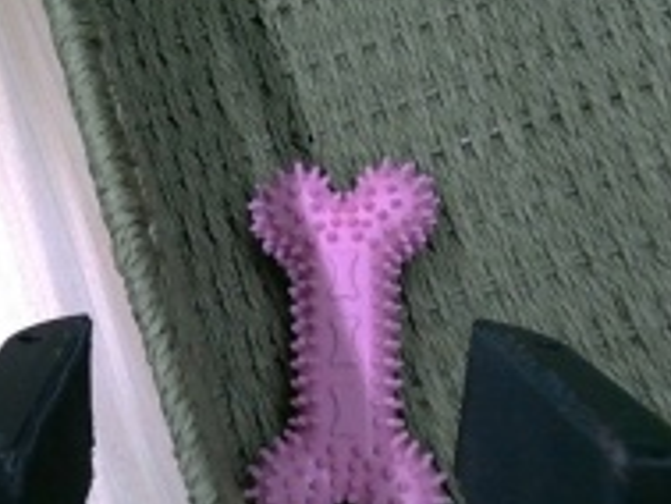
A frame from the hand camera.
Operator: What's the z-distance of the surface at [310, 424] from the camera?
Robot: About 22.7 cm
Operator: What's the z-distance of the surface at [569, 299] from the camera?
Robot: About 26.9 cm
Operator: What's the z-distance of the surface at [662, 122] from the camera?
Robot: About 28.6 cm
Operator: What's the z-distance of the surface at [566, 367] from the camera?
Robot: About 9.2 cm
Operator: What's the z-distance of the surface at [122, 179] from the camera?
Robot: About 15.2 cm
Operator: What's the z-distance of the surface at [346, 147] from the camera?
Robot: About 28.0 cm
